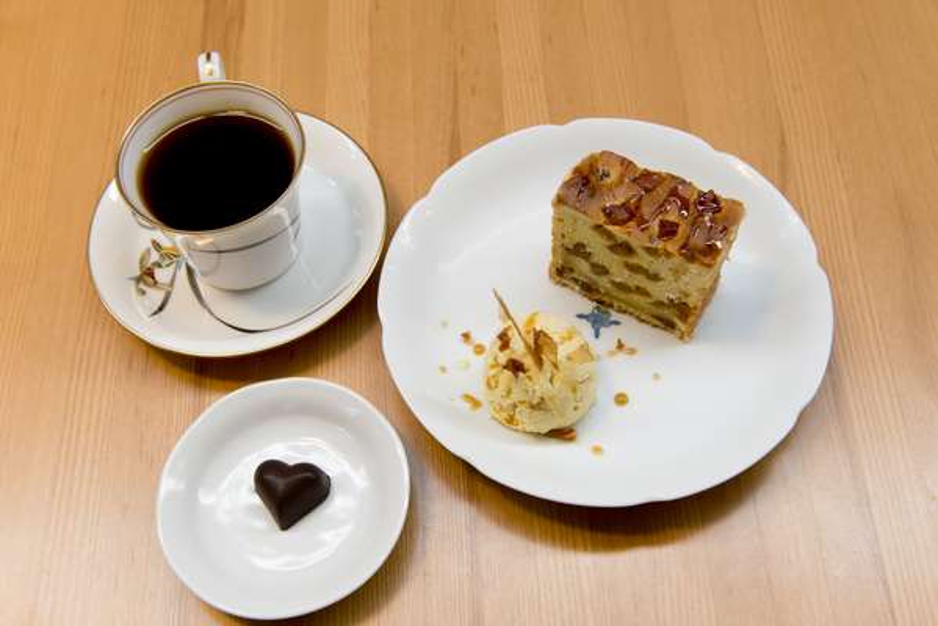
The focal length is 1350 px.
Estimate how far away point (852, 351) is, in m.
0.63
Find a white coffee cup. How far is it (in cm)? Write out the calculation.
Pixel: (238, 240)
Endpoints: (201, 55), (257, 284)
Size in the image = √((257 - 201)² + (284 - 55)²) = 236 px
Actual size ≈ 10.8 cm
Depth = focal length · actual size / size in the image = 1350 · 10.8 / 236 = 61.8 cm
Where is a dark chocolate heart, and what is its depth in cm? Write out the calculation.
Pixel: (290, 489)
Endpoints: (254, 485), (328, 493)
Size in the image = √((328 - 254)² + (493 - 485)²) = 74 px
Actual size ≈ 3.2 cm
Depth = focal length · actual size / size in the image = 1350 · 3.2 / 74 = 58.4 cm
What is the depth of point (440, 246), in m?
0.65
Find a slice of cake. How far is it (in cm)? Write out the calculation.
Pixel: (641, 240)
Endpoints: (555, 196), (717, 279)
Size in the image = √((717 - 555)² + (279 - 196)²) = 182 px
Actual size ≈ 8.3 cm
Depth = focal length · actual size / size in the image = 1350 · 8.3 / 182 = 61.6 cm
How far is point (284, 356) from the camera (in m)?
0.64
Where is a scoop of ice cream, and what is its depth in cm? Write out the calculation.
Pixel: (541, 384)
Endpoints: (515, 428), (564, 321)
Size in the image = √((564 - 515)² + (428 - 321)²) = 118 px
Actual size ≈ 5.2 cm
Depth = focal length · actual size / size in the image = 1350 · 5.2 / 118 = 59.5 cm
